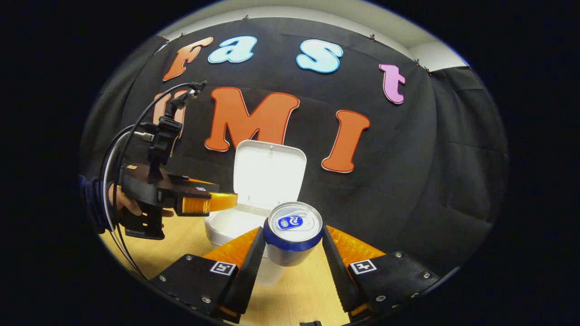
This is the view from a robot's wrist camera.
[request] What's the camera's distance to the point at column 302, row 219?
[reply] About 5.1 inches.
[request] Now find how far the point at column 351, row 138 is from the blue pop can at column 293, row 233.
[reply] Somewhere around 21.0 inches.
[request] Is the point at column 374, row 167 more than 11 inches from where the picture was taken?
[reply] Yes
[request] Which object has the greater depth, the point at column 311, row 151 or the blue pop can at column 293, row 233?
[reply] The point at column 311, row 151 is more distant.
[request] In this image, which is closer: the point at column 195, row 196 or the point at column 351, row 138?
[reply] It's the point at column 195, row 196.
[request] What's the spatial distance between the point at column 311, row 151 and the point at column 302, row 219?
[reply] Estimated: 18.0 inches.
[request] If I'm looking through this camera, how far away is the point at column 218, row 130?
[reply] The camera is 19.7 inches from the point at column 218, row 130.
